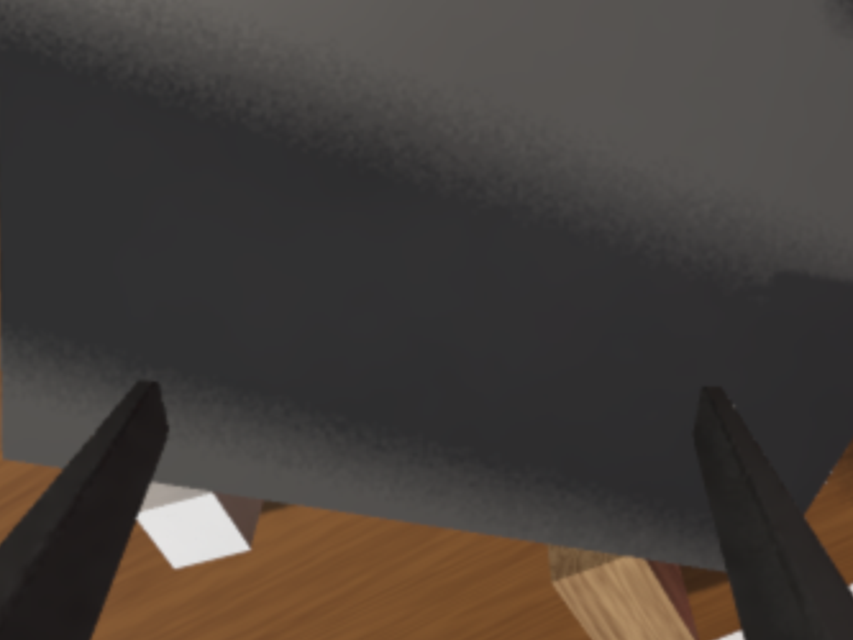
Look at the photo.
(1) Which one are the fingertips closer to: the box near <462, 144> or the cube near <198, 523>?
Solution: box
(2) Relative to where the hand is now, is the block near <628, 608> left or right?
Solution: right
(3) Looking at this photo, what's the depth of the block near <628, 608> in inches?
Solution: 11.6
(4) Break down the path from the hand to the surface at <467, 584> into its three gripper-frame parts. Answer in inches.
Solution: 0.1 right, 8.1 down, 4.7 forward
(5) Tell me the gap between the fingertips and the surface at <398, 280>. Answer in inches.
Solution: 2.3
